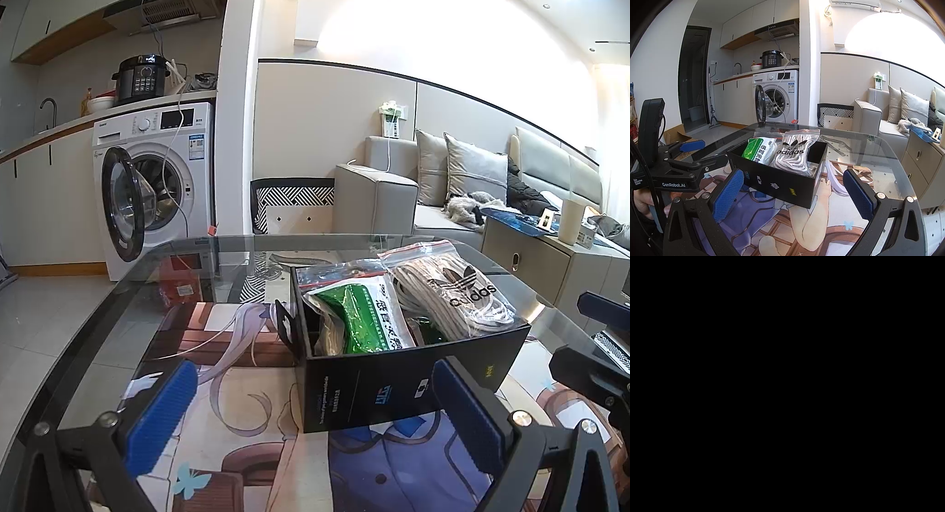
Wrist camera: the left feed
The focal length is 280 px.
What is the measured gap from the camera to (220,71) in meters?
0.969

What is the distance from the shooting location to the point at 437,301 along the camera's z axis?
18.9 cm

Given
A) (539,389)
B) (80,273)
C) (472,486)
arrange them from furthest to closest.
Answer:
1. (80,273)
2. (539,389)
3. (472,486)

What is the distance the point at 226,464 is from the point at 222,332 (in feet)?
0.482

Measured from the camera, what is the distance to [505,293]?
376mm

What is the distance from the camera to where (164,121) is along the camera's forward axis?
97.5 centimetres

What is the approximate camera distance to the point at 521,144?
1638mm

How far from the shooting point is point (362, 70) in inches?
59.32

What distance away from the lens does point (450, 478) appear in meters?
0.124

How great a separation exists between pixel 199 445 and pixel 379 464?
0.122m

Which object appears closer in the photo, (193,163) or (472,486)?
(472,486)

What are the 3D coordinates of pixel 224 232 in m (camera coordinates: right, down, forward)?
(-0.419, -0.109, 1.247)

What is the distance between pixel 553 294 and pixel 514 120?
190.4 cm

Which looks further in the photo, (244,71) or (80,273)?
(80,273)

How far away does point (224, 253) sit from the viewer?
47.6 cm

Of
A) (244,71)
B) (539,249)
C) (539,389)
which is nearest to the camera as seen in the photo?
(539,389)

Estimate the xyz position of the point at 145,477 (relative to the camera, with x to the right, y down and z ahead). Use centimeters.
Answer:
(-11.0, 13.9, 11.2)

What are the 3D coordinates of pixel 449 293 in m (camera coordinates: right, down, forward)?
(0.099, 0.026, 0.189)

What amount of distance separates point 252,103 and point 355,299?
59.62 inches

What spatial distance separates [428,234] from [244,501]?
3.793 ft

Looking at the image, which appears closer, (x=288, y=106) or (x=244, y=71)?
(x=244, y=71)

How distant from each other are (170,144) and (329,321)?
3.832 ft

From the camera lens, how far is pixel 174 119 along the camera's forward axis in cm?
98.2
